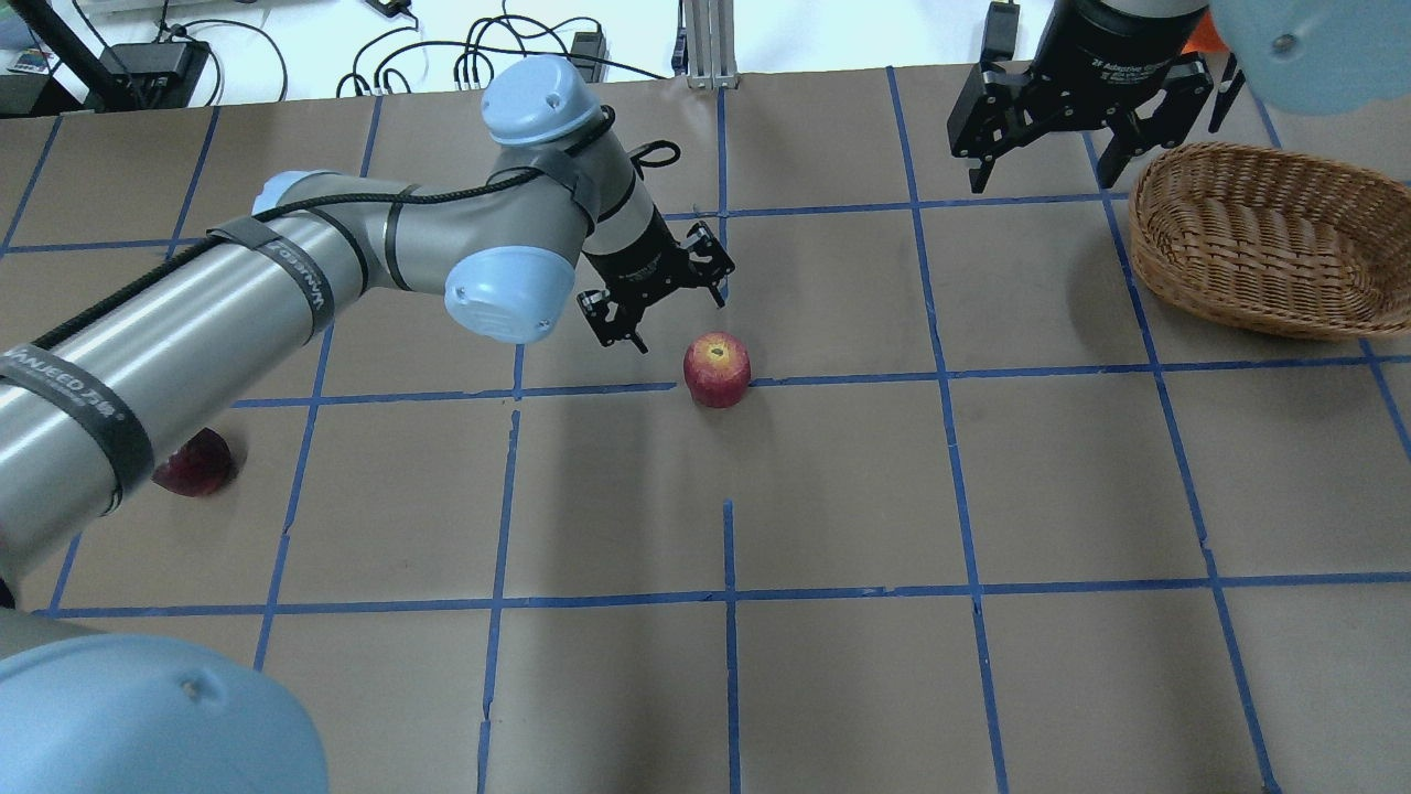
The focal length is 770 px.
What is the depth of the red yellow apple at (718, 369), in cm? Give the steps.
Physical size ≈ 7.3 cm
Edge pixels: (684, 369), (751, 369)
Size in pixels = 751 - 684 = 67 px
Distance from the camera = focal length · physical size / size in pixels = 770 · 7.3 / 67 = 83.9 cm
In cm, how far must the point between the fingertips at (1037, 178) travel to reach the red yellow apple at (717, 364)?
37.4
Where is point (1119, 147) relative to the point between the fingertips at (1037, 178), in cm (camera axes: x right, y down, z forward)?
4.2, -1.2, -3.3
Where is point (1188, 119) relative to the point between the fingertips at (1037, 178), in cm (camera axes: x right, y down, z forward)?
6.4, -1.6, -7.5
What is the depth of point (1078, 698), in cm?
73.0
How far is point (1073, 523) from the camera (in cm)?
79.8
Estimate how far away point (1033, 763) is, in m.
0.712
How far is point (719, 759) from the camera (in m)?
0.720
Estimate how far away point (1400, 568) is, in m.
0.764
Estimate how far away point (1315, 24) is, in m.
0.253
